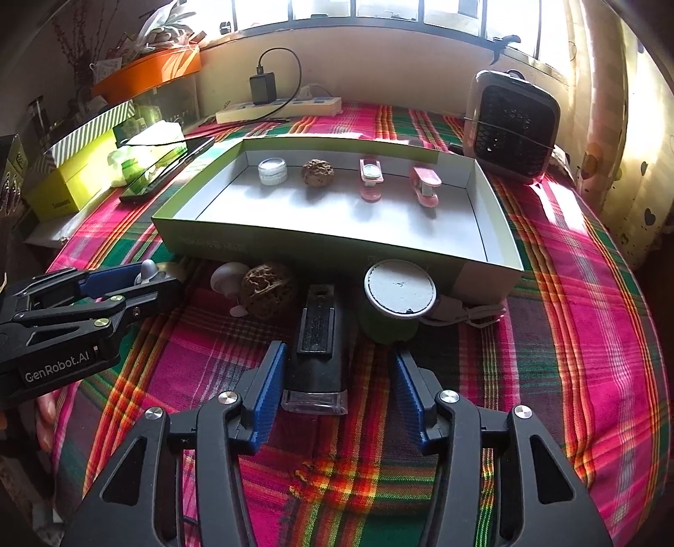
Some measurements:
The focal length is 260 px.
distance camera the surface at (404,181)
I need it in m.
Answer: About 0.226 m.
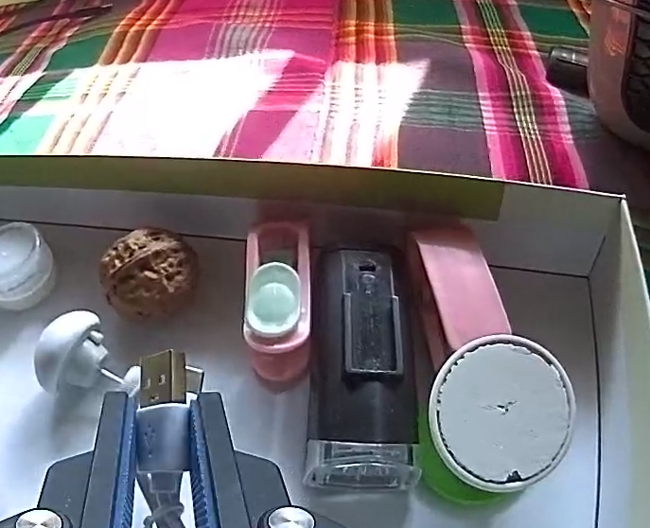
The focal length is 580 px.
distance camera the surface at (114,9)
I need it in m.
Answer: About 0.327 m.
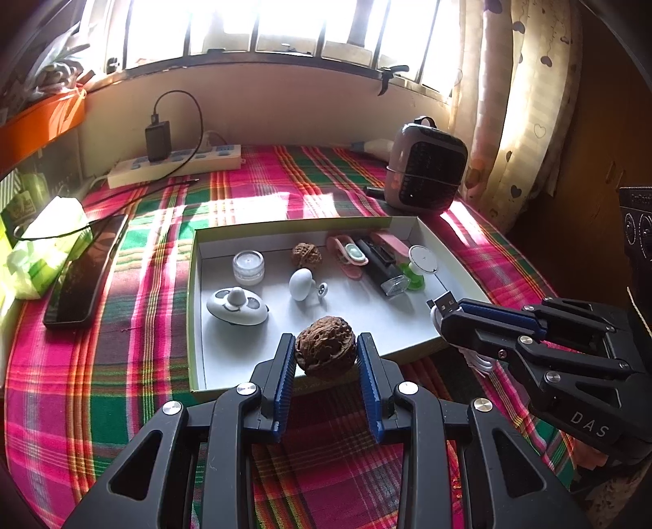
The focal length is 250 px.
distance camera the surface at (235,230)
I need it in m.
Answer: About 0.213 m.
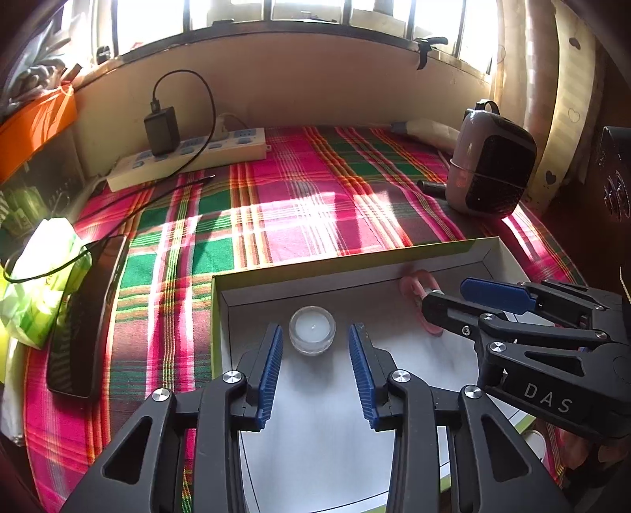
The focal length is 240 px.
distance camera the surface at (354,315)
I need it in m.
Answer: About 0.162 m.
